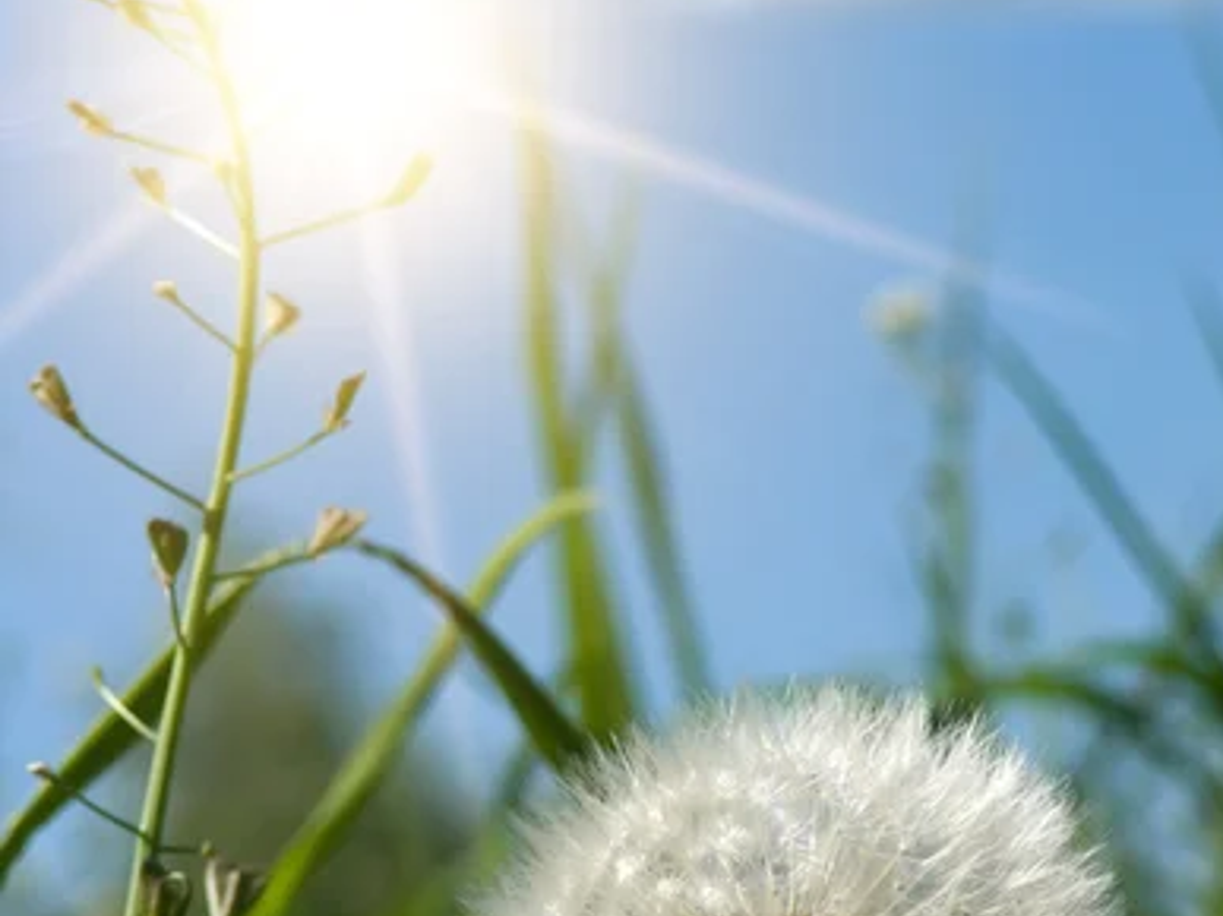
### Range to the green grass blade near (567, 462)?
40.3 centimeters

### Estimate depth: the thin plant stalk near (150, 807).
24.4 centimeters

